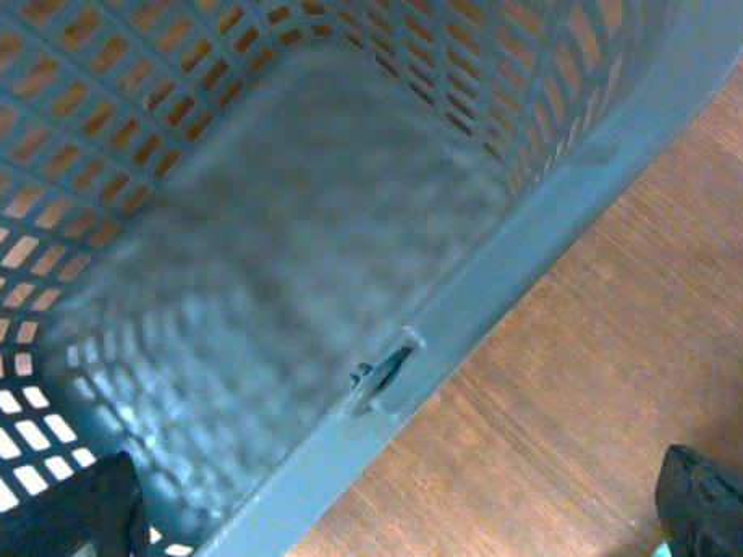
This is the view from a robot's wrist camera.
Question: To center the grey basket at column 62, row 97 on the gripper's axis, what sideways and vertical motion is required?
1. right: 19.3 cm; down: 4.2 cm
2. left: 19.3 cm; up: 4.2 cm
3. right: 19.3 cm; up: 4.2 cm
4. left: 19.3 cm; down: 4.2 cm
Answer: 2.

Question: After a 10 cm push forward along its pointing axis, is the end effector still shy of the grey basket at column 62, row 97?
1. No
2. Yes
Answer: 2.

